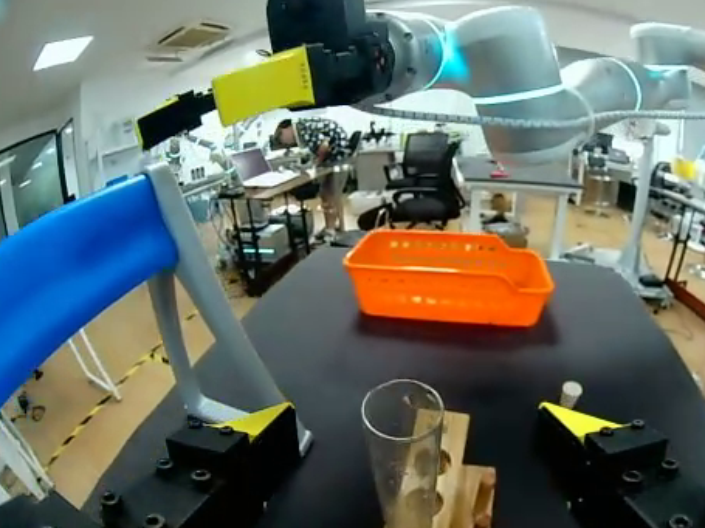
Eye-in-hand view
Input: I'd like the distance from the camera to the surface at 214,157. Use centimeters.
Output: 248.6 cm.
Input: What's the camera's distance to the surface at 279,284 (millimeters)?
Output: 619 mm.
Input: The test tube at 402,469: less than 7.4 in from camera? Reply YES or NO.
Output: YES.
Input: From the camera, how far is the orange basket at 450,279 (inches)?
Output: 16.1 in.
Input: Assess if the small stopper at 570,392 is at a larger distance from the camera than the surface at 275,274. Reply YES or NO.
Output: NO.
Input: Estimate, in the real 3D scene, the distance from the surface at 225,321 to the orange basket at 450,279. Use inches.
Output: 11.2 in.
